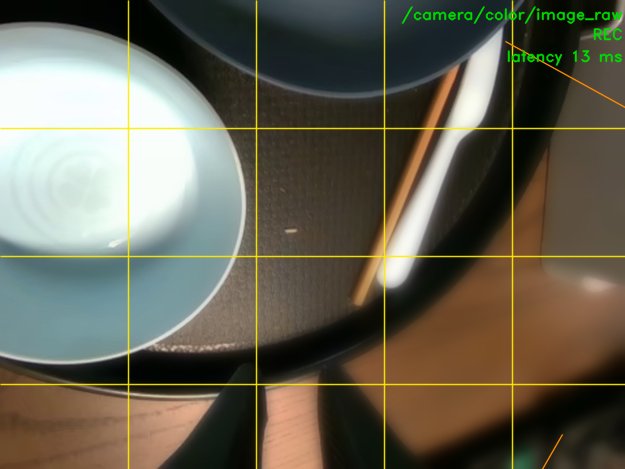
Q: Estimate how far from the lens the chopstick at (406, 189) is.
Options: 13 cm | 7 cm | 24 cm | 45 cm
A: 24 cm
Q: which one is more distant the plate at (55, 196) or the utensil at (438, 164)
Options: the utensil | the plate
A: the utensil
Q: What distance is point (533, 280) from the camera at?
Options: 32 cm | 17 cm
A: 32 cm
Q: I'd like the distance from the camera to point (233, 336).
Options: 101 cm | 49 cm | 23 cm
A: 23 cm
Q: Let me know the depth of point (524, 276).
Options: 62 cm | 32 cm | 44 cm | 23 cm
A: 32 cm
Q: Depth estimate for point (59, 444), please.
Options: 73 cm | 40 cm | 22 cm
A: 22 cm
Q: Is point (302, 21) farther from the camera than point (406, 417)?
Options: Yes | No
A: No
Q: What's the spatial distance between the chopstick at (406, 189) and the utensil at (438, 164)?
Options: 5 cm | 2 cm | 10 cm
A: 2 cm
